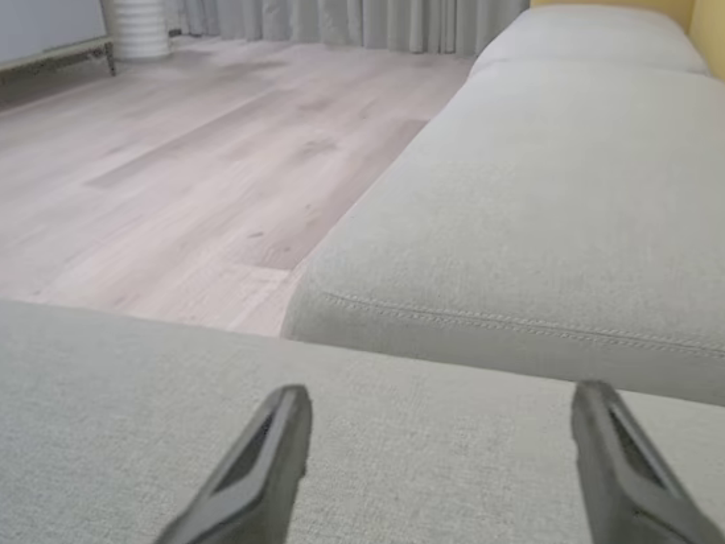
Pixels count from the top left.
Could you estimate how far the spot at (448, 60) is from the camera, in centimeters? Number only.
341.2
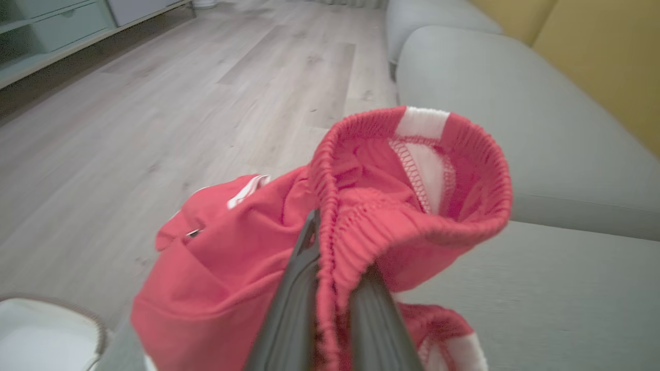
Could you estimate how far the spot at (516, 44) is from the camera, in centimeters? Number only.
106.5
